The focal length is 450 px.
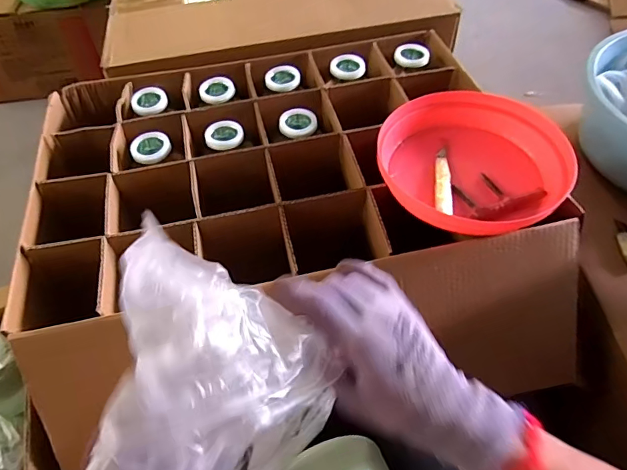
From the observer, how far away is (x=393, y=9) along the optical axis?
847 mm

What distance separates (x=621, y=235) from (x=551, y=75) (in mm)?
923

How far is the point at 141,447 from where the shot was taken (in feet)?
0.76

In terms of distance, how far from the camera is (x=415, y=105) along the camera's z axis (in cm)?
62.2

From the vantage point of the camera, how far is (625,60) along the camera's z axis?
82.5cm

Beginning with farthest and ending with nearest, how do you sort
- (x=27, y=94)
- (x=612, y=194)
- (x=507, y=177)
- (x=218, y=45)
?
(x=27, y=94)
(x=218, y=45)
(x=612, y=194)
(x=507, y=177)

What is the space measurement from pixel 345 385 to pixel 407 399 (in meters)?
0.04

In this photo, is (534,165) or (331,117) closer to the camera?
(534,165)

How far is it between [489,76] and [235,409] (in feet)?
5.43

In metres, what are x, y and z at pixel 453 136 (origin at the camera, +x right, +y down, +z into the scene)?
(0.194, -0.138, 0.640)

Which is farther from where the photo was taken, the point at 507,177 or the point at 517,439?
the point at 507,177

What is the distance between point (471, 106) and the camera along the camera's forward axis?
0.63 meters

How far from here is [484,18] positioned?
182.8cm

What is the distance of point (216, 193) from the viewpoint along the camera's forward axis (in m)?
0.65

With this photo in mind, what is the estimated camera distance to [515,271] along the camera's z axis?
56.2 cm

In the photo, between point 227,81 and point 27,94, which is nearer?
point 227,81

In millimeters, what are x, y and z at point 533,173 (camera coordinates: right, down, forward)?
(282, -80, 595)

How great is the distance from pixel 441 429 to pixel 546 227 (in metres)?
0.36

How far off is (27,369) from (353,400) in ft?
1.30

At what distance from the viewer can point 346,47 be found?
2.635 feet

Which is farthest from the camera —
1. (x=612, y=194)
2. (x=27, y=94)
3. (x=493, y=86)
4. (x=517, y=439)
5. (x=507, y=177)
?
(x=493, y=86)

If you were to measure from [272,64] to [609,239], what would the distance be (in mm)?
611

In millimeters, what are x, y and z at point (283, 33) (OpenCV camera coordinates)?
(-59, -387, 855)
